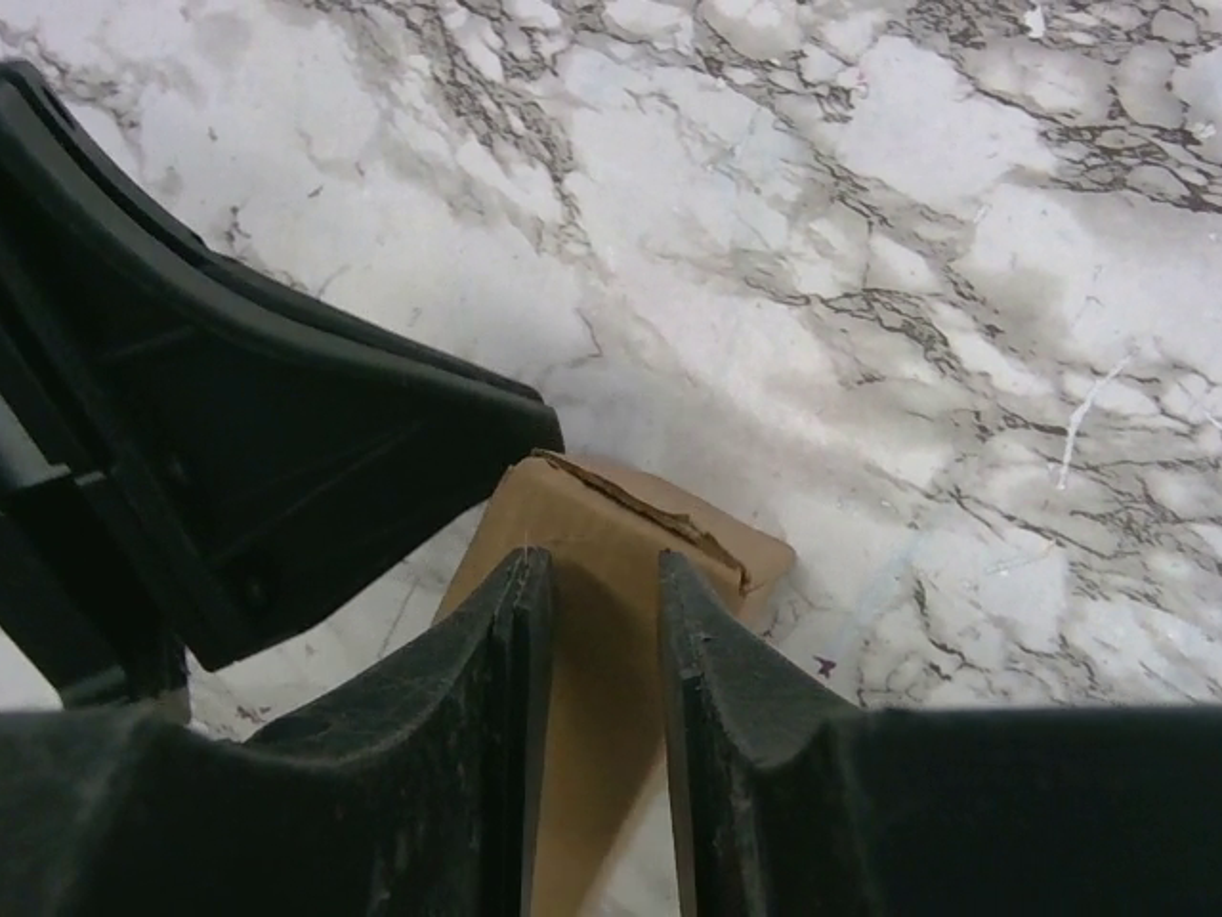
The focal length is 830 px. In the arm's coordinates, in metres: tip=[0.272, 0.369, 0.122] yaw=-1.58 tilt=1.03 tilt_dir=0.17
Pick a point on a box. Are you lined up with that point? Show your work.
Box: at (594, 511)
Spot straight below the gripper: (613, 569)
Gap right in the picture ≈ -0.004 m
Gap up in the picture ≈ 0.011 m
Picture right, in the arm's axes = (cos(yaw), sin(yaw)) = (cos(-1.58), sin(-1.58)) = (-0.009, -1.000)
Picture up, in the arm's axes = (-sin(yaw), cos(yaw)) = (1.000, -0.009)
Move = gap right × picture right + gap up × picture up = -0.004 × (-0.009, -1.000) + 0.011 × (1.000, -0.009) = (0.011, 0.004) m
Target = tip + move = (0.272, 0.369) + (0.011, 0.004) = (0.283, 0.373) m
Distance to move = √(0.011² + 0.004²) = 0.012 m
Lined up (within 0.02 m)? 0.012 < 0.02, so yes
